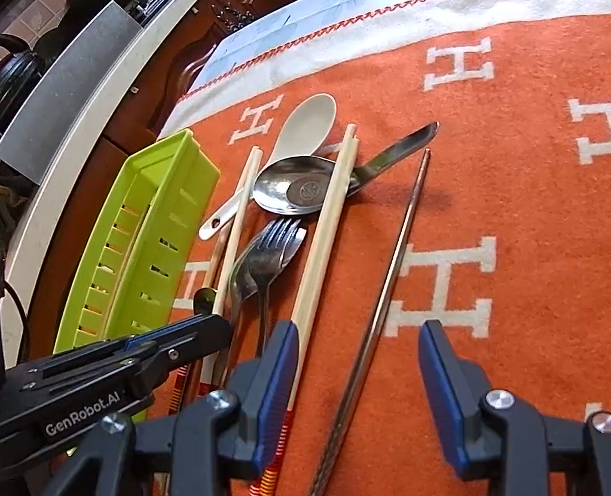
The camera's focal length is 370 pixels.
1. How far does point (293, 482) lie from the point of view of this shot?
0.145 m
2. If you stretched a string from the slim steel chopstick at (385, 302) straight to point (286, 95), how long would it be?
0.207 m
3. Does the slim steel chopstick at (385, 302) or point (550, 445) sit farther from the camera?
The slim steel chopstick at (385, 302)
4. Give the depth of point (187, 171) relative to the camera.
0.262 m
5. Point (286, 95) — depth?
0.288 m
6. Compute the depth of point (444, 90) in camera coordinates.
0.192 m
7. Which of point (321, 470) and point (460, 462) is at the greater distance from the camera?
Point (321, 470)
